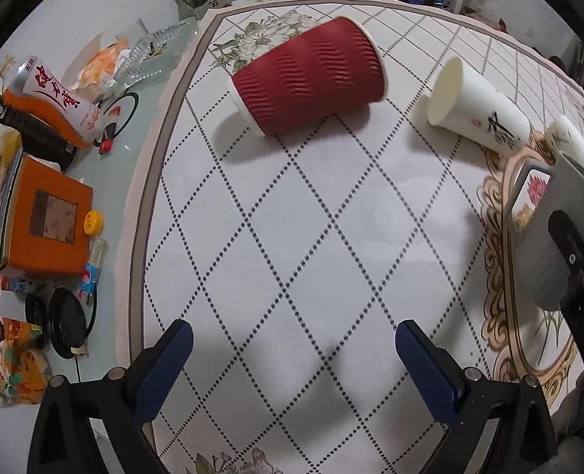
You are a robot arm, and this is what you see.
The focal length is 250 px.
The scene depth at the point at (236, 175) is 206 mm.
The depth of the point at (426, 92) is 200 mm.
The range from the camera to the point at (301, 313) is 175 mm.
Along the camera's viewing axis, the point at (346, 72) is 143 mm out.
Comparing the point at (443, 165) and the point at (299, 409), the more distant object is the point at (443, 165).
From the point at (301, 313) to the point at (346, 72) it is 178 mm.
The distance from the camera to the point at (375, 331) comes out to 164 mm.
